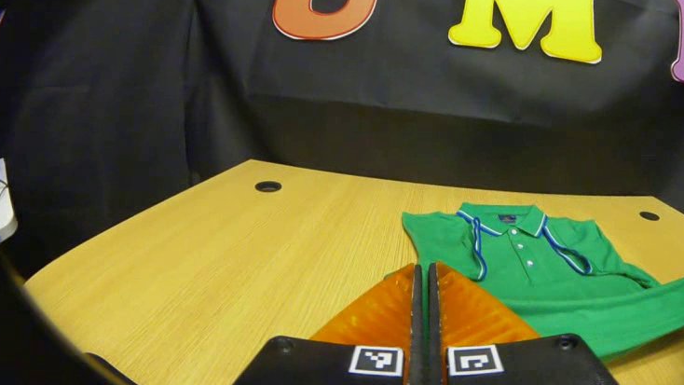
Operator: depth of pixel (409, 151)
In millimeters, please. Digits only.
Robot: 610
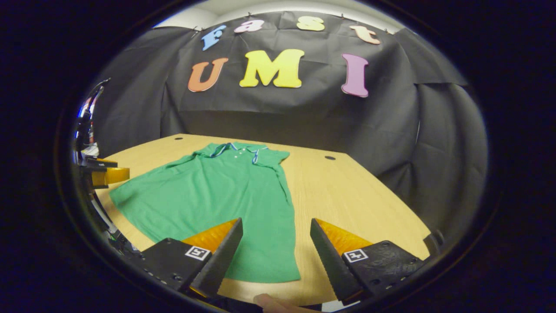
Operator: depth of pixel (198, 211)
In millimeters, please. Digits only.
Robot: 216
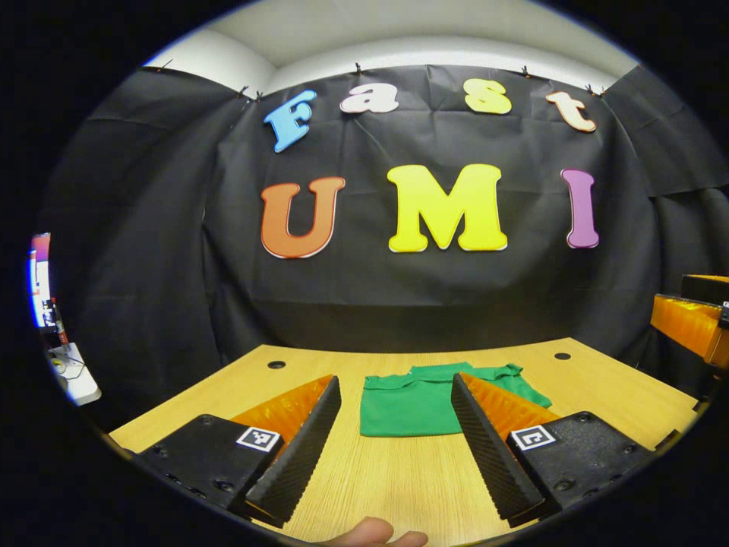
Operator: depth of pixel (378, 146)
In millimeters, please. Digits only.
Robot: 679
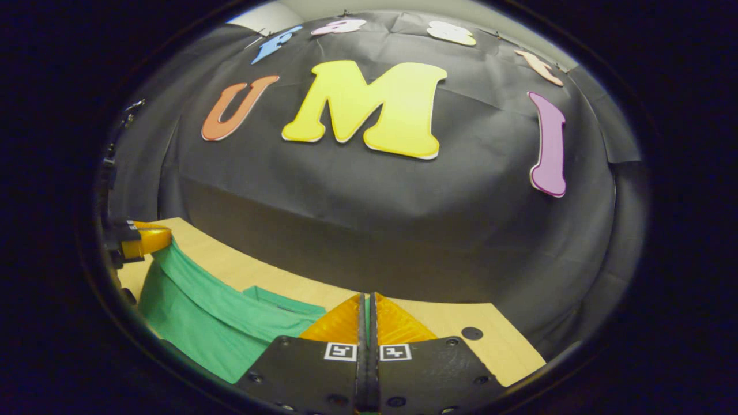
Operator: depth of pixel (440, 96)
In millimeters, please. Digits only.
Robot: 313
